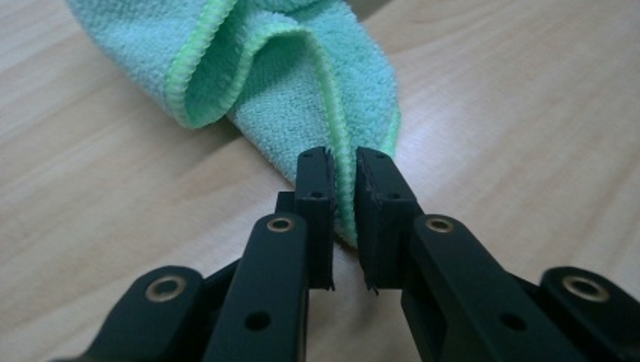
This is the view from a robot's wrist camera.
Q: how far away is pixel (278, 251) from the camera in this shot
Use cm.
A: around 6.4 cm
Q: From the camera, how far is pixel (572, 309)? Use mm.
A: around 54 mm
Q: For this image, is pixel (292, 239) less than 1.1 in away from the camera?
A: no
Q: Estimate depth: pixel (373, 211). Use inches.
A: around 3.1 in
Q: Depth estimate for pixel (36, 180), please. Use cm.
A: around 11.9 cm
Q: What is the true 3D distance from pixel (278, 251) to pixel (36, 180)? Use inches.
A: around 4.4 in
